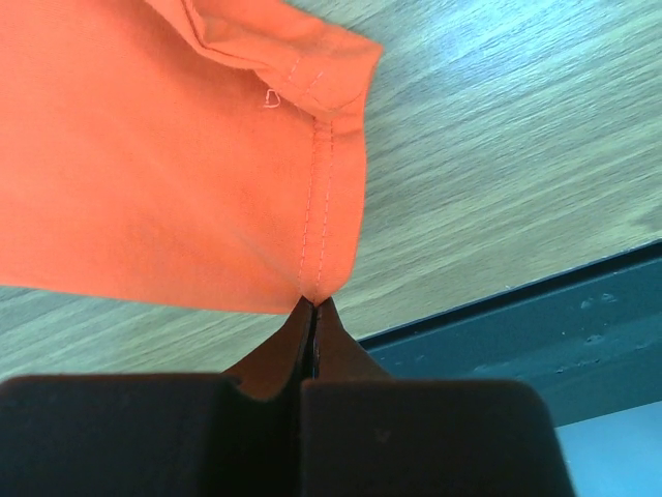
**Please tell me the depth of point (129, 273) as seen from the camera. Reply in plain English.**
About 180 millimetres.

**Please tell me the depth of point (312, 118) as seen from the camera. Reply in plain English.**
About 140 millimetres.

**Please tell me the depth of point (476, 398) as seen from the camera. Reply in plain English.**
About 33 millimetres.

**Please tell me the depth of point (508, 359) as seen from the camera. Reply in plain English.**
About 231 millimetres.

**Please tell me the depth of point (623, 62) as seen from the camera. Reply in plain English.**
About 139 millimetres.

**Please tell me the depth of point (625, 83) as seen from the camera. Reply in plain English.**
About 144 millimetres.

**What's the 3D distance point (623, 62) to point (129, 273)? Reply in plain English.**
It's about 210 millimetres.

